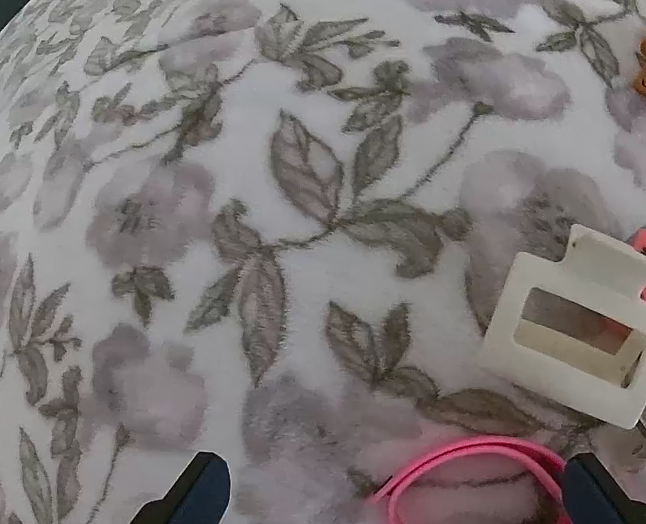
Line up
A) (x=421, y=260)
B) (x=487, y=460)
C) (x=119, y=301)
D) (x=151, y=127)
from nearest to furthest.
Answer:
(x=487, y=460), (x=421, y=260), (x=119, y=301), (x=151, y=127)

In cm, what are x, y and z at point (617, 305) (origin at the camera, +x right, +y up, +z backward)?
(7.8, -0.9, -9.4)

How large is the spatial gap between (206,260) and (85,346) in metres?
0.073

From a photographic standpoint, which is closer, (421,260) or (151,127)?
(421,260)

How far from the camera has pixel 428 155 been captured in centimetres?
15.7

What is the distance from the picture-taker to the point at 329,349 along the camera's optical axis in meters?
0.142

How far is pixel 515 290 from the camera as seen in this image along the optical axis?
10.5 centimetres

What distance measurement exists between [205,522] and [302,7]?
9.24 inches

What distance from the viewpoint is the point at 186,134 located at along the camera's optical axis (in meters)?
0.193

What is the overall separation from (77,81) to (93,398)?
0.223m

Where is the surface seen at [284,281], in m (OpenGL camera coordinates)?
(-0.014, -0.007, -0.154)

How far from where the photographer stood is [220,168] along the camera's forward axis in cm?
17.9

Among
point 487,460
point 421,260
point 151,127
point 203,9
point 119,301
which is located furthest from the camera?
point 203,9

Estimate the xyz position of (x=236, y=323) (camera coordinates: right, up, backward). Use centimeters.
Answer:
(-3.2, -2.2, -15.3)

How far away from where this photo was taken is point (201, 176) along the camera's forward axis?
18.1 cm

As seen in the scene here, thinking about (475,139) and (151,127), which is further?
(151,127)

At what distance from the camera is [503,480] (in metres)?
0.113

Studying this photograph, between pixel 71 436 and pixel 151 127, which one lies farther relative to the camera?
pixel 151 127

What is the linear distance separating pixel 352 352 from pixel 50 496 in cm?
16.7

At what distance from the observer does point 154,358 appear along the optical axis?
0.158 m

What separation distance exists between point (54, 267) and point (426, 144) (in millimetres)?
188

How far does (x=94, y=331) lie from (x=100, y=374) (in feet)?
0.064

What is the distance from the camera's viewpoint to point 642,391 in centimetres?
8.6
